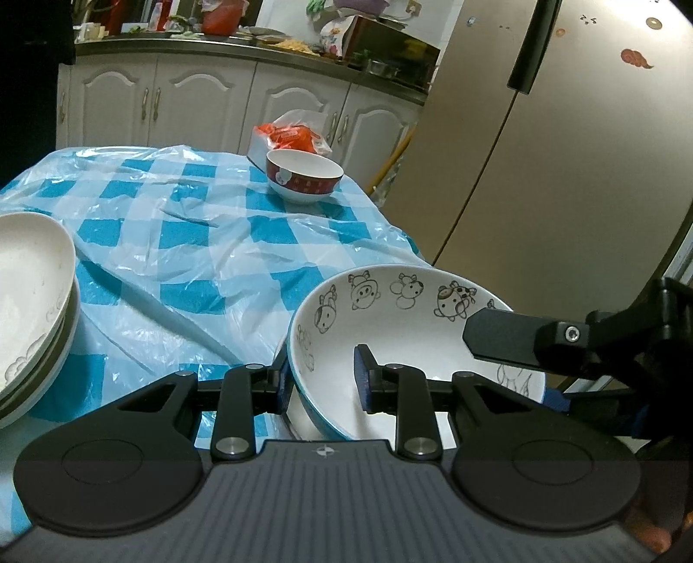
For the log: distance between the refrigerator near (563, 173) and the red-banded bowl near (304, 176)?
Estimated: 48.4 cm.
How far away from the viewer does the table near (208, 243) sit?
The depth is 27.7 cm.
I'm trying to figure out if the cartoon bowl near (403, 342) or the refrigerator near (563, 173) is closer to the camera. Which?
Should be the cartoon bowl.
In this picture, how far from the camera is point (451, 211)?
About 75.8 cm from the camera.
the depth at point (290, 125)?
44.8 cm.
